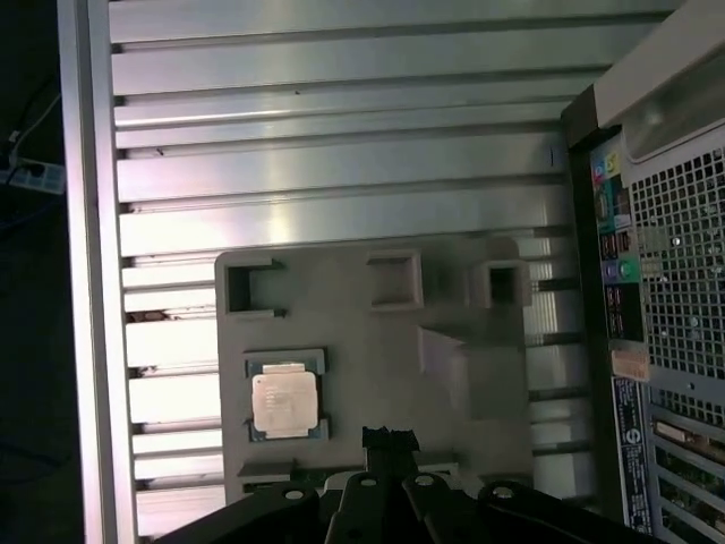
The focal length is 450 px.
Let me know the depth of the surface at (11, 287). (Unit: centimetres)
Approximately 111.4 centimetres
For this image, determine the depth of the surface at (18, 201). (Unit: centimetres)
Approximately 110.8 centimetres
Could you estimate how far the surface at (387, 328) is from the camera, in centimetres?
Approximately 31.8 centimetres
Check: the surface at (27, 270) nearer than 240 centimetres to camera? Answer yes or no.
Yes
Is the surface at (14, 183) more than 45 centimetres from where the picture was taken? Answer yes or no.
Yes
